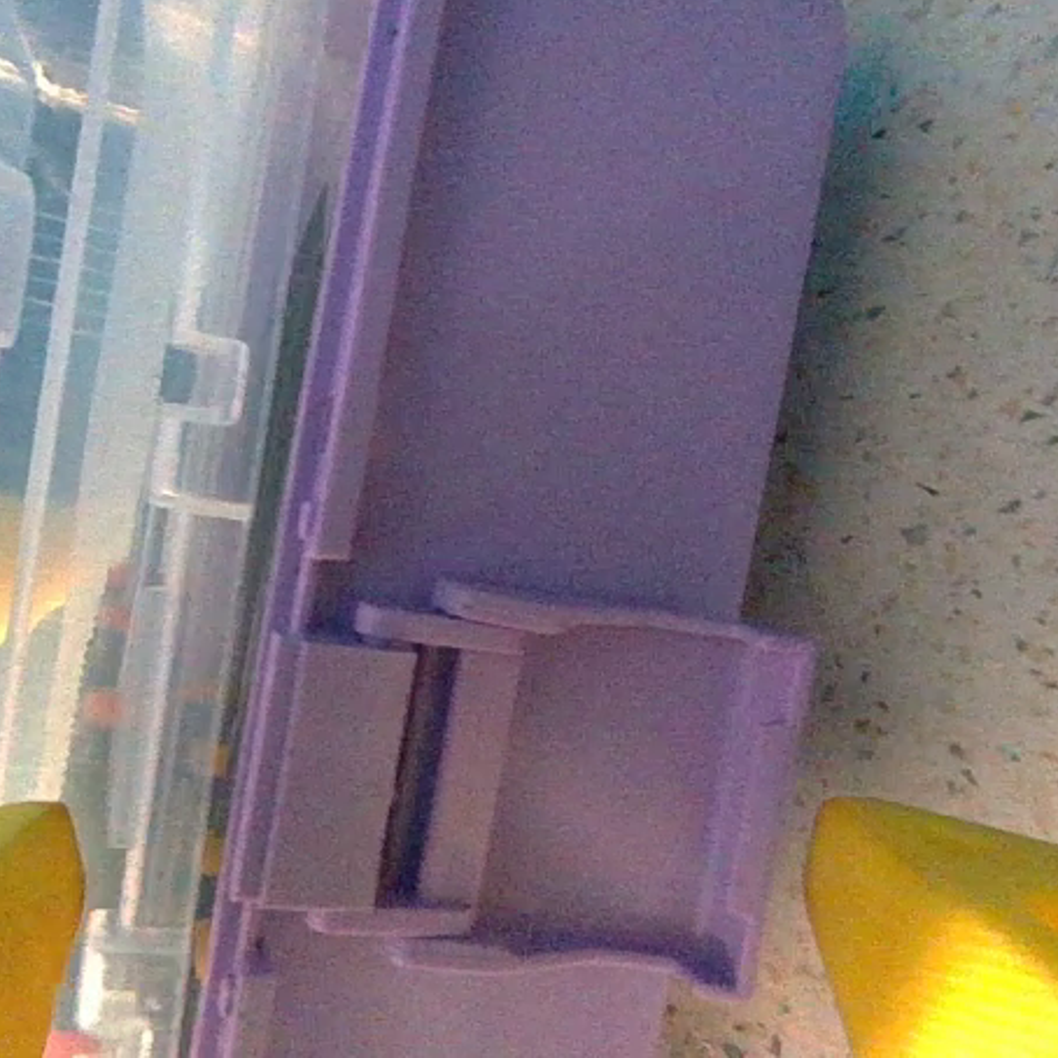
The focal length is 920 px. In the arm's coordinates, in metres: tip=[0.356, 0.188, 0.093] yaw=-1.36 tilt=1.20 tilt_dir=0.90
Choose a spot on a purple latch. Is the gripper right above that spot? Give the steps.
Purple latch: at (611, 779)
Going straight down, the gripper lands at: (463, 846)
Offset right in the picture ≈ 0.001 m
Offset up in the picture ≈ 0.007 m
Picture right, in the arm's axes = (cos(yaw), sin(yaw)) = (cos(-1.36), sin(-1.36)) = (0.209, -0.978)
Picture up, in the arm's axes = (-sin(yaw), cos(yaw)) = (0.978, 0.209)
Move = offset right × picture right + offset up × picture up = 0.001 × (0.209, -0.978) + 0.007 × (0.978, 0.209) = (0.007, 0.000) m
New position = tip + move = (0.356, 0.188) + (0.007, 0.000) = (0.363, 0.188) m
Length of the move = √(0.007² + 0.000²) = 0.007 m
Lined up (within 0.02 m)? 0.007 < 0.02, so yes
